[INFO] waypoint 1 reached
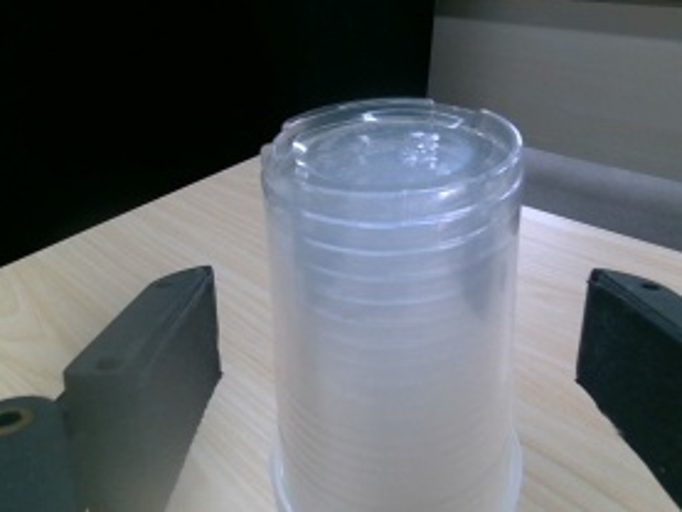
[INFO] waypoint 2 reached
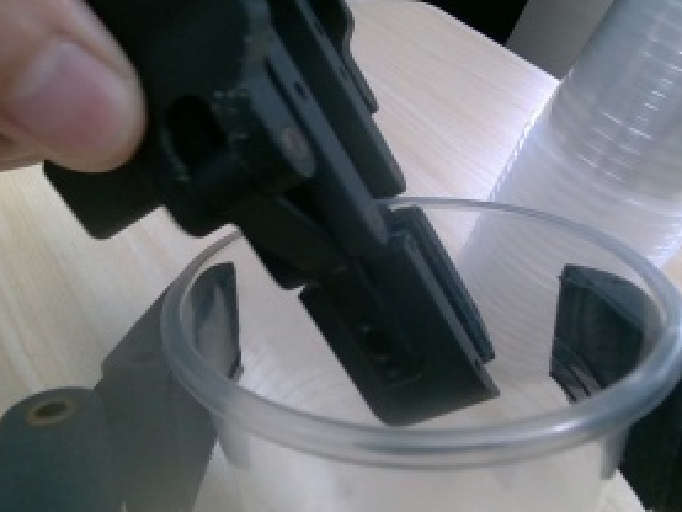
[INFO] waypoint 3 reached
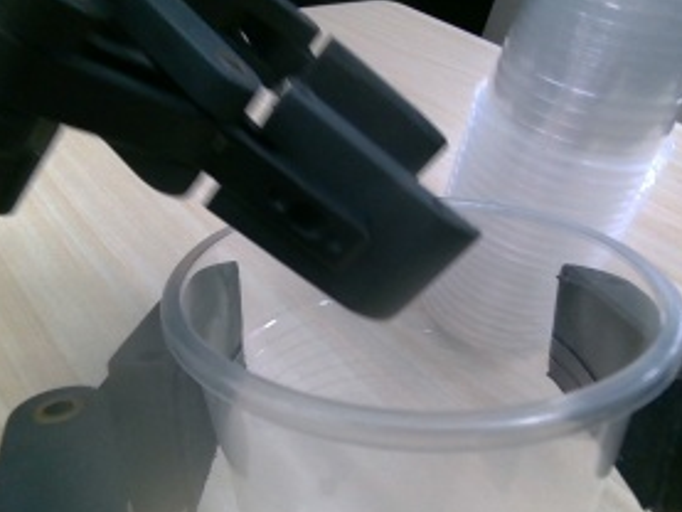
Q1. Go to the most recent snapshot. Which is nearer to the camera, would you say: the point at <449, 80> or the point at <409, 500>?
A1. The point at <409, 500> is nearer.

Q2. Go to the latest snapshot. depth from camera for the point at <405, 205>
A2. 3.2 inches, roughly.

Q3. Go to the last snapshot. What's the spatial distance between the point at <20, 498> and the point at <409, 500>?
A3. 1.6 inches or so.

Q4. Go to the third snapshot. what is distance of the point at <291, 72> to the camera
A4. Around 5.2 inches.

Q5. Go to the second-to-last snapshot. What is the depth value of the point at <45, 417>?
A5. I'd estimate 2.5 inches.

